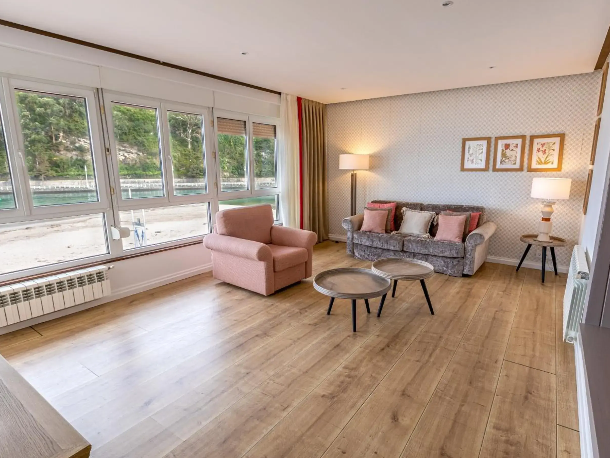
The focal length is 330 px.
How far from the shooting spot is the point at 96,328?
299 cm

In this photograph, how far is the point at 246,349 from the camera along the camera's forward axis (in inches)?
100

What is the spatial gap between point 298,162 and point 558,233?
3840mm

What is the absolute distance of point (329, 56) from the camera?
334 cm

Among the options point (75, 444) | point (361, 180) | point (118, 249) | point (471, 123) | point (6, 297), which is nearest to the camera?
point (75, 444)

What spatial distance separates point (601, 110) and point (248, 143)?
415cm

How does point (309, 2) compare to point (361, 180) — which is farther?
point (361, 180)

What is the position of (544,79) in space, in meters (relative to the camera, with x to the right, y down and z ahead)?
(2.94, -1.83, 3.92)

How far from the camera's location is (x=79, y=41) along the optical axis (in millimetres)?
3210

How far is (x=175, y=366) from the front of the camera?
7.75ft

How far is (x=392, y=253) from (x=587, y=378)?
3.10 metres

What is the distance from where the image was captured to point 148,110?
3896 mm

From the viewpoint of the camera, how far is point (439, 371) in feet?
7.13

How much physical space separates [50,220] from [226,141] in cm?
223

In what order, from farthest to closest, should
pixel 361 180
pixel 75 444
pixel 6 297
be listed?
pixel 361 180 → pixel 6 297 → pixel 75 444

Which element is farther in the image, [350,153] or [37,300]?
[350,153]

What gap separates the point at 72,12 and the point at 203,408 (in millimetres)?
2895

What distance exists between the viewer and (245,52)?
3.33 metres

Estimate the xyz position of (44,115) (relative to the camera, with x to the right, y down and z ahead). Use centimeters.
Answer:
(-232, -101, 318)

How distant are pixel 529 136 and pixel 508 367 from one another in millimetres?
3241

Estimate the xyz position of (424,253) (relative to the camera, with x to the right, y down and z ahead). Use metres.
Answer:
(1.55, 0.31, 4.22)

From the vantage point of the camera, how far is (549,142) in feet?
13.0
